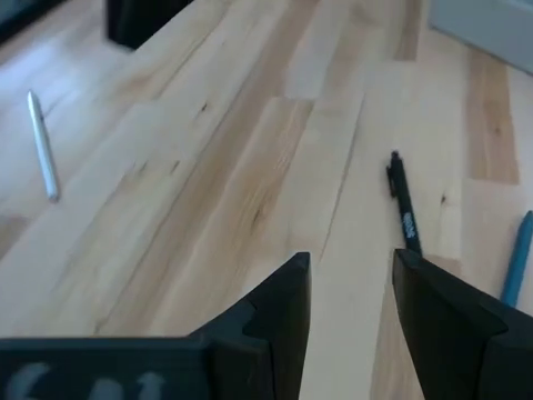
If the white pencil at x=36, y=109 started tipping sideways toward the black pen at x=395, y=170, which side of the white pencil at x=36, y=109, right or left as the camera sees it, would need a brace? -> Right
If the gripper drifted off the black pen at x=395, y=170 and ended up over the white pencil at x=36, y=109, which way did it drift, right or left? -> Left
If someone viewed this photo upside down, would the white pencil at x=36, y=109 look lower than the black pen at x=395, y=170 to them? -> Yes
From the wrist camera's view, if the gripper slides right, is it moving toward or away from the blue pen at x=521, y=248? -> Toward
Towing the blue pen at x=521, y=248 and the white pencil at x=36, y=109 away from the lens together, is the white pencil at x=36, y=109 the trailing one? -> No
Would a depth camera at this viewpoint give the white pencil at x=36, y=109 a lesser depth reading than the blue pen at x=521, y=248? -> No
